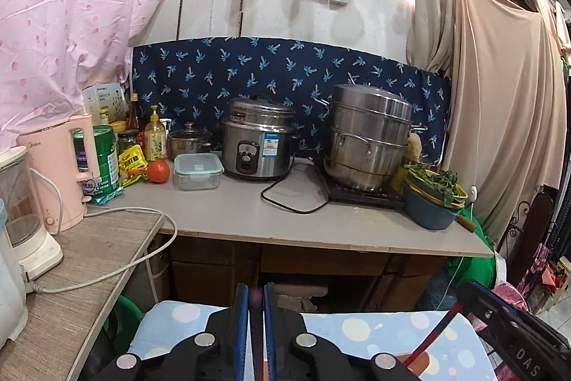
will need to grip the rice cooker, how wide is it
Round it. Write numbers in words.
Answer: ten inches
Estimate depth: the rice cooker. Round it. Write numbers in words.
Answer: thirty inches
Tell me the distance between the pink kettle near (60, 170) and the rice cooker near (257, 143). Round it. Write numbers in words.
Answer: twenty-two inches
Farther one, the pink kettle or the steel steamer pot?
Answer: the steel steamer pot
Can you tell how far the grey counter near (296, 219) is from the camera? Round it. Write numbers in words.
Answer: twenty-six inches
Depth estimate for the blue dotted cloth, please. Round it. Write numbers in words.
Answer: sixteen inches
